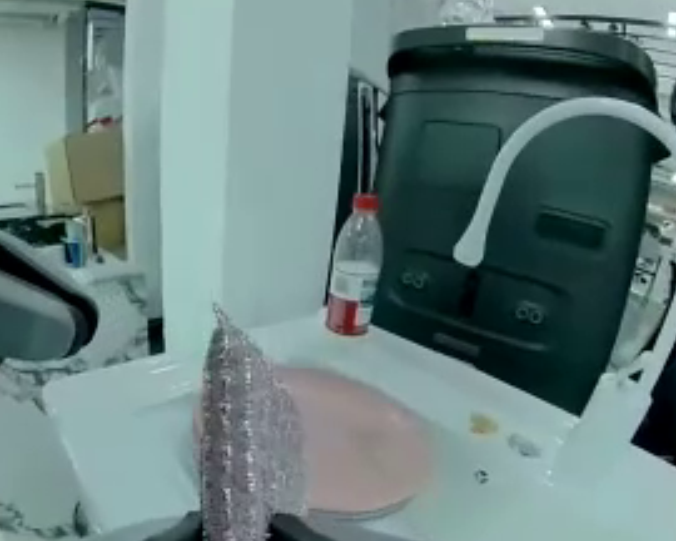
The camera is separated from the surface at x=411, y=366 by 20.9 inches.
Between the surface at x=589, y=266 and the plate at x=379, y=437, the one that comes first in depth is the plate at x=379, y=437.
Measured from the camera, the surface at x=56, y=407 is 11.1 inches away.
